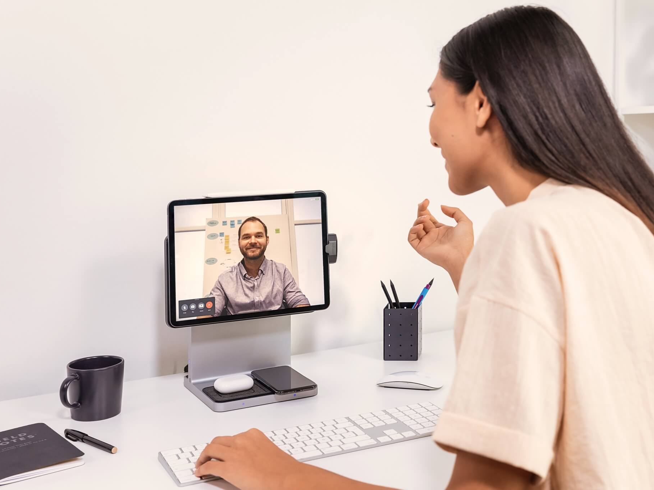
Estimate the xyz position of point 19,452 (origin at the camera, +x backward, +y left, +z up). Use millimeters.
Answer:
(-951, 449, -304)

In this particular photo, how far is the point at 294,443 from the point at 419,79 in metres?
1.02

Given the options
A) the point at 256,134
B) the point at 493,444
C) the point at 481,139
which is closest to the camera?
the point at 493,444

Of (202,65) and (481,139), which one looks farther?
(202,65)

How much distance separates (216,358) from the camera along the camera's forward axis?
1.28 meters

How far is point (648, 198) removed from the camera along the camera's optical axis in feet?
2.32

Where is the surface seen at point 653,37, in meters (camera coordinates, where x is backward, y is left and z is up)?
(-1.94, -0.99, 0.63)

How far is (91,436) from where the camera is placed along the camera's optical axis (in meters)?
1.03

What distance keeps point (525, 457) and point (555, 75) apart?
0.41m

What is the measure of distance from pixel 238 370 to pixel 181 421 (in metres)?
0.22

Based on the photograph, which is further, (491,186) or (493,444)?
(491,186)

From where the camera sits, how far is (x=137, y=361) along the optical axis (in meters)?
1.37

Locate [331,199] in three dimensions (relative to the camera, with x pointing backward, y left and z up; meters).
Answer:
(-1.55, -0.01, 0.11)

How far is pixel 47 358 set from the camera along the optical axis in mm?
1284

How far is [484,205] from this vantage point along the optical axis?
177 cm

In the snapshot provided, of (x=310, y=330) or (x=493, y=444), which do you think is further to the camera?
(x=310, y=330)

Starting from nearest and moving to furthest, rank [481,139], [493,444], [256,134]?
1. [493,444]
2. [481,139]
3. [256,134]

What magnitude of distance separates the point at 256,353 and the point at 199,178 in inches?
15.6

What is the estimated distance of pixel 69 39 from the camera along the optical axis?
1.25m

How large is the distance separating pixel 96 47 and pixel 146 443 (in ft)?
2.51

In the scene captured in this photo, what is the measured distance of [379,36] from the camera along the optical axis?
1581 mm

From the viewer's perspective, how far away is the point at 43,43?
4.04ft

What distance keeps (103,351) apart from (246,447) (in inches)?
23.0
